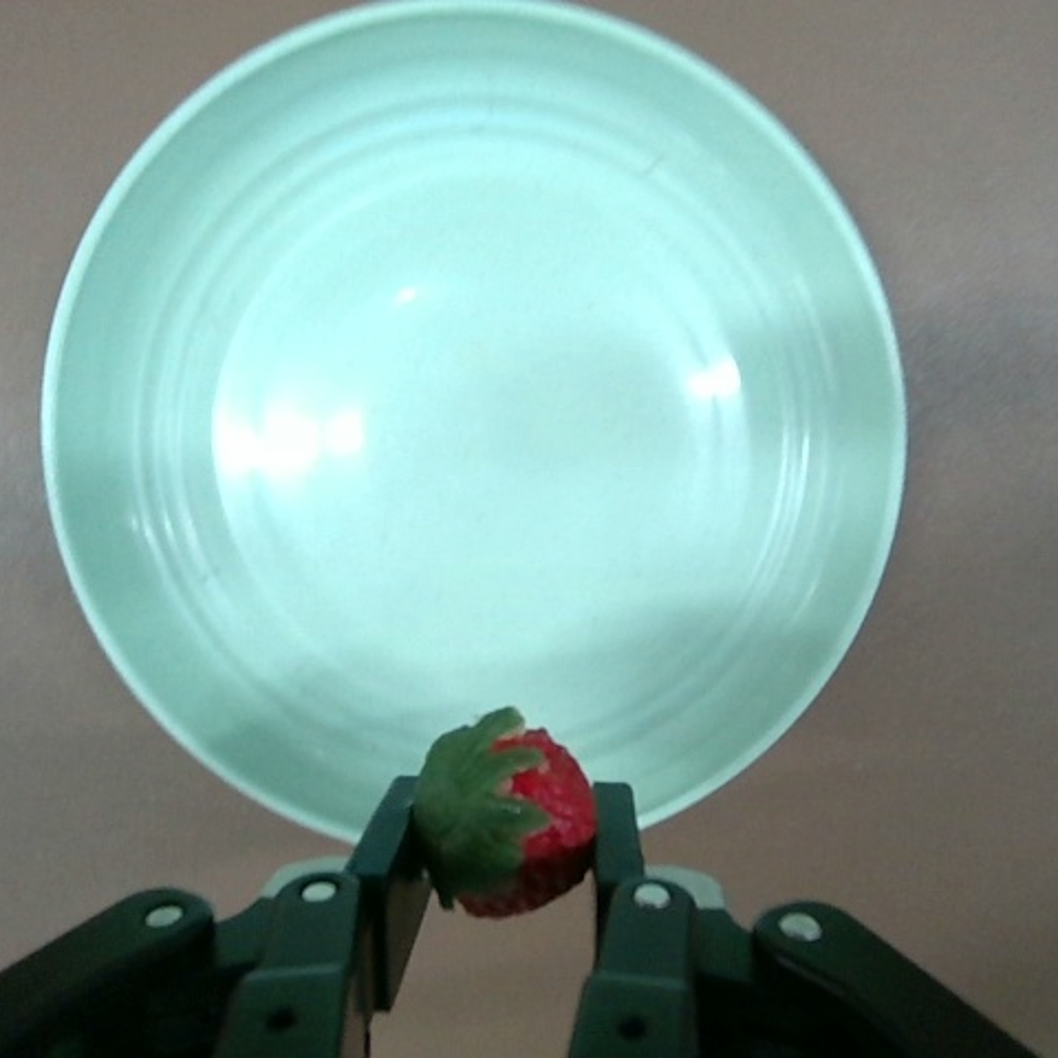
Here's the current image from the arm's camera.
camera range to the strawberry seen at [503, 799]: 13 centimeters.
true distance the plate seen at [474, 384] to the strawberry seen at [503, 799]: 11 centimeters.
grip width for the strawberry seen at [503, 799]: 3 centimeters.
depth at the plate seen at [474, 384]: 22 centimeters.
